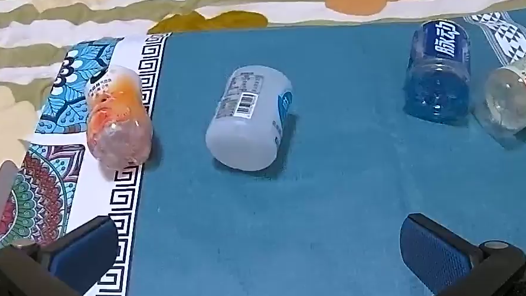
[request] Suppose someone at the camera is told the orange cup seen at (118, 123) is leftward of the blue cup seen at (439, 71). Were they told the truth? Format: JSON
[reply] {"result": "yes"}
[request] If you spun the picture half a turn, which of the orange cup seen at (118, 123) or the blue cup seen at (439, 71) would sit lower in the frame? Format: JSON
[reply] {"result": "the blue cup"}
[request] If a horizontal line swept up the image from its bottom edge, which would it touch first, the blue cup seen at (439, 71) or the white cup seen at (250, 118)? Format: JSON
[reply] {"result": "the white cup"}
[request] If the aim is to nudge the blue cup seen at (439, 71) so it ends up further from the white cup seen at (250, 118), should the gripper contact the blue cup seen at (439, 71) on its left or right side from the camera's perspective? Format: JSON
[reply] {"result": "left"}
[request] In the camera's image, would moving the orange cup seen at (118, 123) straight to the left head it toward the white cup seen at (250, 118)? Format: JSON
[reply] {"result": "no"}
